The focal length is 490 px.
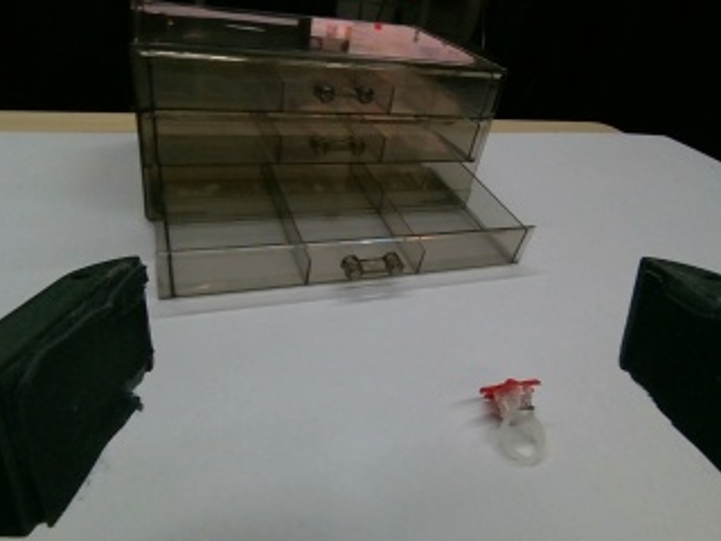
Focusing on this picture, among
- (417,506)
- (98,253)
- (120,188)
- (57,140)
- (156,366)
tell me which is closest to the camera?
(417,506)

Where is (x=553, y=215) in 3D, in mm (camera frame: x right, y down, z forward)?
(158, -45, 403)

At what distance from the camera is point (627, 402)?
0.25m

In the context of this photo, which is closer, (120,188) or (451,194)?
(120,188)

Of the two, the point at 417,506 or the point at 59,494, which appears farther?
the point at 417,506

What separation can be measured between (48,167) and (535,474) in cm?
35.3

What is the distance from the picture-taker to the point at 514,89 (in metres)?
1.53

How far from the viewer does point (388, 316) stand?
0.27 meters

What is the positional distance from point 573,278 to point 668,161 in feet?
1.14

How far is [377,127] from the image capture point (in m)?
0.32

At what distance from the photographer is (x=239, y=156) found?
29.7 cm

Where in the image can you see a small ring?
(517,418)

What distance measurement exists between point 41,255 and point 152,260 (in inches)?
2.23

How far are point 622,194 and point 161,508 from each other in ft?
1.51

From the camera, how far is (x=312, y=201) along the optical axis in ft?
1.15

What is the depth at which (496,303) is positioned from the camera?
0.30 metres

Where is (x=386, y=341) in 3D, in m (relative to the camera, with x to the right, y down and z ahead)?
(0.013, 0.037, 0.253)

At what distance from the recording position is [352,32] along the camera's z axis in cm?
37.1
